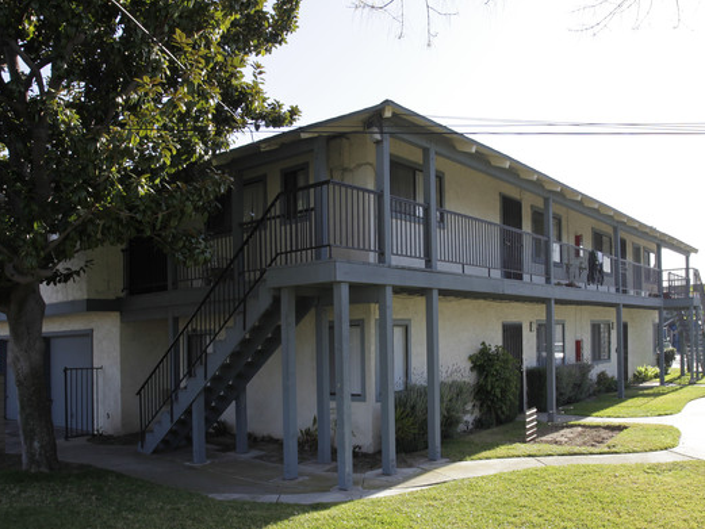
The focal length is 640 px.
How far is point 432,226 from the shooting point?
1078cm

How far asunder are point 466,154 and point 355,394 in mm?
4880

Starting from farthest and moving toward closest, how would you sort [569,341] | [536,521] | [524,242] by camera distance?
[569,341], [524,242], [536,521]

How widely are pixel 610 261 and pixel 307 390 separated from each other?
14126 millimetres

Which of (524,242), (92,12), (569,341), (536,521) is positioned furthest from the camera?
(569,341)

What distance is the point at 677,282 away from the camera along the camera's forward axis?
83.3 ft

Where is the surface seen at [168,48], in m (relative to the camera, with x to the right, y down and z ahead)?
(-2.62, -3.09, 9.01)

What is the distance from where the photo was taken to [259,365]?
10767 mm

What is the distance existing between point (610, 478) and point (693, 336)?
1800 cm

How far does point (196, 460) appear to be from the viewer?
10551 millimetres

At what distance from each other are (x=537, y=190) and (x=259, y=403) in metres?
7.98

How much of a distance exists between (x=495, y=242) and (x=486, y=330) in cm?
224

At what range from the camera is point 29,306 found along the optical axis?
31.0 ft

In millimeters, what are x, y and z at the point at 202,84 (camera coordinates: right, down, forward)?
(-2063, -2470, 8686)

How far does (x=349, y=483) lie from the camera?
28.0 ft

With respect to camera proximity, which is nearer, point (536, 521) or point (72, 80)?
point (536, 521)

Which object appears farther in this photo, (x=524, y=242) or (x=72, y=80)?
(x=524, y=242)

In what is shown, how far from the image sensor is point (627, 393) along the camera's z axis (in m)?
20.2

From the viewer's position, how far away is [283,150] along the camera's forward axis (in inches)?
428

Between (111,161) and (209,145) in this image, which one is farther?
(209,145)

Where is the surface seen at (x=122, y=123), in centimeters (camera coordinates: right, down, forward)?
(-298, -182, 818)

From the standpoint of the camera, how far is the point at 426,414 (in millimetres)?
11451

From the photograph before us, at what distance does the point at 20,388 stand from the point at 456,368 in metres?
8.29
